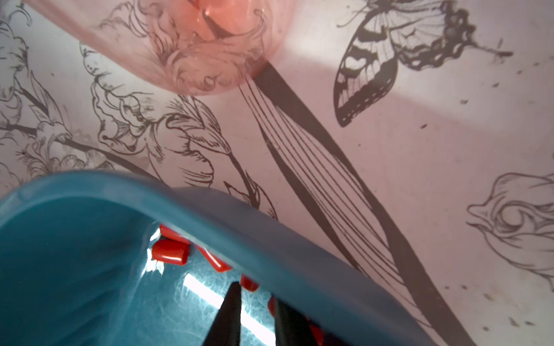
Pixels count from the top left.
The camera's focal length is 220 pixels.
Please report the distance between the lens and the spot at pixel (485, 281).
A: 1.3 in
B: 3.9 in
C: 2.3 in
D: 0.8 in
B
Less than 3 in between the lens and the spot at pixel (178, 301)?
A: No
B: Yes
A
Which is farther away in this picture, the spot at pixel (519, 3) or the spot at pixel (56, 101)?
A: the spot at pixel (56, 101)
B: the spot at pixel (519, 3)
A
